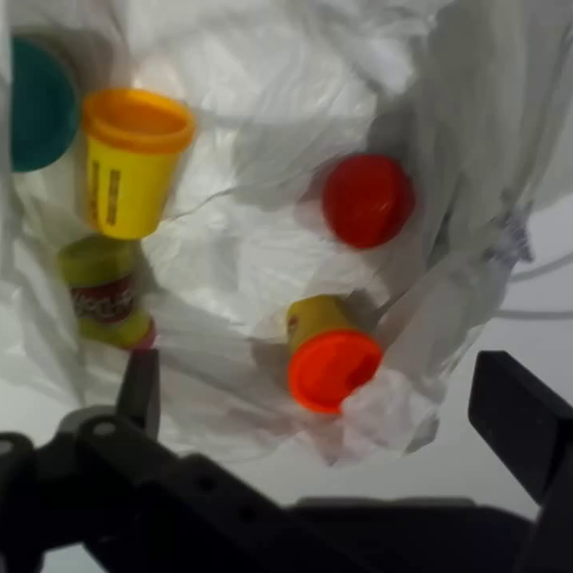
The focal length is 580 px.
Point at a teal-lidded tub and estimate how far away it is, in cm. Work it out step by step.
Pixel: (40, 108)
Edge pixels: (43, 167), (46, 48)
Size in the image = √((46 - 43)² + (167 - 48)²) = 119 px
Physical size ≈ 4.4 cm
Depth = focal length × physical size / size in the image = 580 × 4.4 / 119 = 21.4 cm
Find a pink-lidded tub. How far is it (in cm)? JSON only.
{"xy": [107, 294], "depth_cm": 28.9}
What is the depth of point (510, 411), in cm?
14.0
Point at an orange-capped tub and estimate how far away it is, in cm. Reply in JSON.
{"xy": [333, 359], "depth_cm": 30.4}
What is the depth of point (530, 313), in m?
0.364
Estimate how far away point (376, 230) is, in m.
0.277
